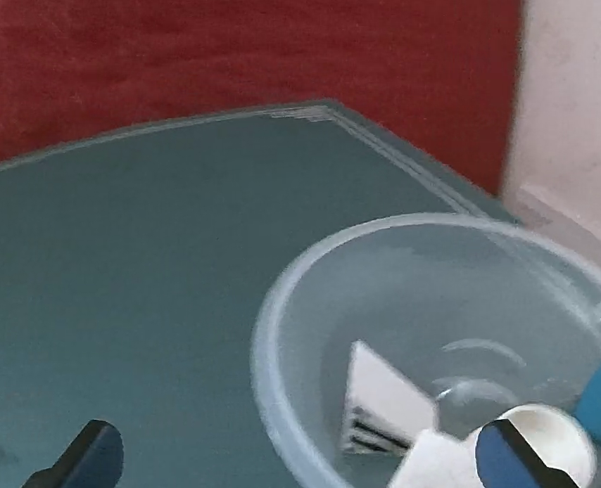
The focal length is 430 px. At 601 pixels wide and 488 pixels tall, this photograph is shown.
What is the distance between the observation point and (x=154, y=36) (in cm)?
49.5

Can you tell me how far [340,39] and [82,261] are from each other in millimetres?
492

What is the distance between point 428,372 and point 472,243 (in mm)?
82

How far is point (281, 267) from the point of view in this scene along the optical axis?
279mm

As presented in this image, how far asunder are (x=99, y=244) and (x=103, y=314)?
8.3cm

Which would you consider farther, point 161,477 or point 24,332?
point 24,332

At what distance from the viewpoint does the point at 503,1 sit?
667 millimetres

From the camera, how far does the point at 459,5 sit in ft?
2.101

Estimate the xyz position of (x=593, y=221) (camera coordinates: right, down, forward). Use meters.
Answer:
(0.614, -0.065, 0.772)

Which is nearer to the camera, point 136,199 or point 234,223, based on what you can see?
point 234,223

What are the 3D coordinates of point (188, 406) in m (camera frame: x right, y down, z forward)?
(-0.052, 0.074, 0.187)

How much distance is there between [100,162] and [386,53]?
1.488ft

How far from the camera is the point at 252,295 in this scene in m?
0.256

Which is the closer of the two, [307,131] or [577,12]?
[307,131]

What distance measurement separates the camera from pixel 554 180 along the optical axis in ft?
2.778

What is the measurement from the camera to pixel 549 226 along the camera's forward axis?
2.902 ft

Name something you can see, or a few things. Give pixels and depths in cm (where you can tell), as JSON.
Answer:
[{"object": "white cup", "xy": [554, 429], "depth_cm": 16.1}, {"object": "white card", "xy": [385, 394]}, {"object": "table", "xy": [131, 240], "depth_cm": 30.6}, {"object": "clear plastic bowl", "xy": [300, 289]}]

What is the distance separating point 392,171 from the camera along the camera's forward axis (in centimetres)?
40.6
